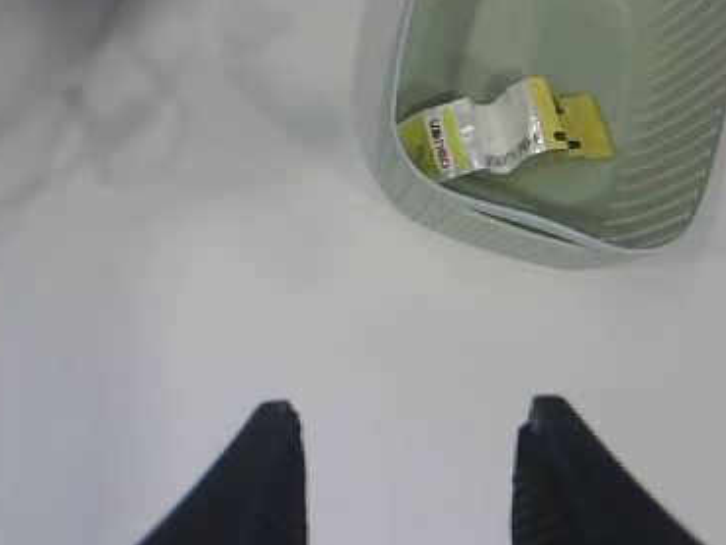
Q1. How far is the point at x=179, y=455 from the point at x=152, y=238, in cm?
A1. 10.4 centimeters

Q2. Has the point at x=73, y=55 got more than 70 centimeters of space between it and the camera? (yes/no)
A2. no

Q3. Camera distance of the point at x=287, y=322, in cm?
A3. 47.1 centimeters

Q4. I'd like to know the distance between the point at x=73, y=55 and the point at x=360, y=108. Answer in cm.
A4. 14.5 centimeters

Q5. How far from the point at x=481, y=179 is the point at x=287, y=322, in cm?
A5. 12.6 centimeters

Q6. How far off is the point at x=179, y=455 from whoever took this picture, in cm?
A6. 44.9 centimeters

